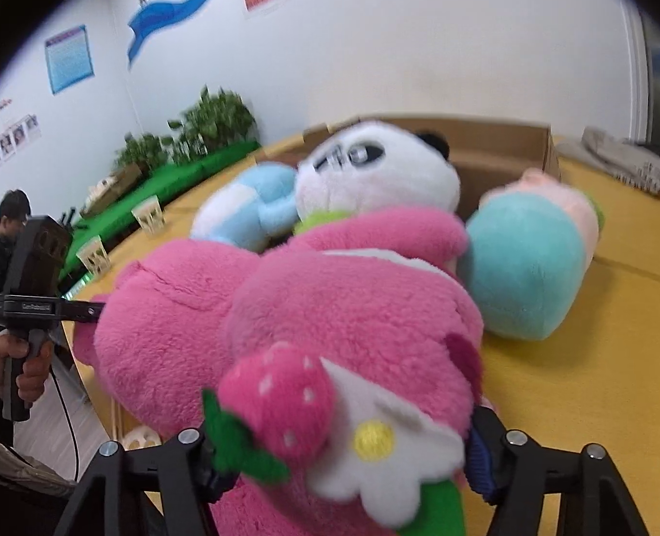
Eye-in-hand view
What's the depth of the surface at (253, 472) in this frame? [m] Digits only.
0.064
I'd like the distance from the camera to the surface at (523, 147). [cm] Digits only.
47.3
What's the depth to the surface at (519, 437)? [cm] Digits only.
6.3
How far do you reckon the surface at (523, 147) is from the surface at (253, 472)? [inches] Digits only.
25.6
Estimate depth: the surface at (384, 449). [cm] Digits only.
6.4
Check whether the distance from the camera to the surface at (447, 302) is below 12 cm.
yes
